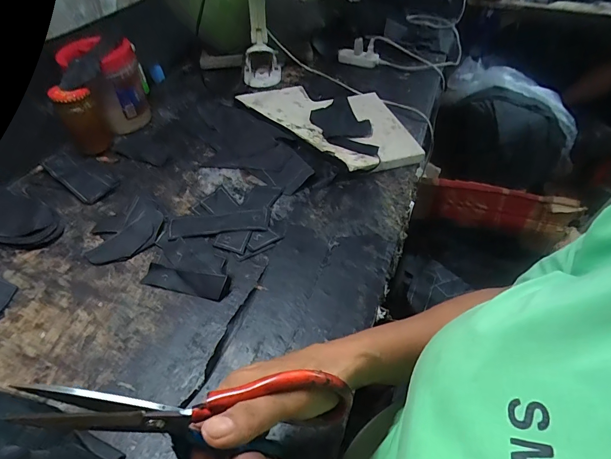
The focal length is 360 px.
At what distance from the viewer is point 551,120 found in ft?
3.721

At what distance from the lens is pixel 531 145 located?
117.9cm

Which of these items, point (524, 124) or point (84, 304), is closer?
point (84, 304)

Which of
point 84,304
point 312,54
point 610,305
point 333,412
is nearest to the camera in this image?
point 610,305

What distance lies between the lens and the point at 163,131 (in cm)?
68.7

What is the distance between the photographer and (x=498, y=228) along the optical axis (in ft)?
2.453

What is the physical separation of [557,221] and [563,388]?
25.64 inches

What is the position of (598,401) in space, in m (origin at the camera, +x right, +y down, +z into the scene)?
(0.124, 0.073, 0.152)

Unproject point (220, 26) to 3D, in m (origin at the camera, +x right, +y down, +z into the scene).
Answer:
(-0.180, -0.431, 0.760)

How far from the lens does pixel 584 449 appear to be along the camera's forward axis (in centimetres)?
14.6

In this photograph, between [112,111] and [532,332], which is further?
[112,111]

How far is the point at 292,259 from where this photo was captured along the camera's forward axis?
1.543 ft

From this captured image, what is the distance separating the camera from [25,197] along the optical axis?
1.795 feet

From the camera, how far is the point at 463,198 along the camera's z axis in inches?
28.20

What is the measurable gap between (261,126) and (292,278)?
1.067 ft

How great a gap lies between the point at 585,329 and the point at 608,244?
0.229ft

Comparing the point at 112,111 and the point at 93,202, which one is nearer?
the point at 93,202

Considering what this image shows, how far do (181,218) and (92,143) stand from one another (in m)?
0.252

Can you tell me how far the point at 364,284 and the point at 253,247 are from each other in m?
0.156

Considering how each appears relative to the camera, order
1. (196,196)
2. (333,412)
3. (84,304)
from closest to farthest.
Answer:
1. (333,412)
2. (84,304)
3. (196,196)

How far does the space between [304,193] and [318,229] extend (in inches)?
3.26

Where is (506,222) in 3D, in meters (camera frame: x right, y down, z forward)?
(0.411, -0.013, 0.731)

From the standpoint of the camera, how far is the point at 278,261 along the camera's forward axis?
0.467m
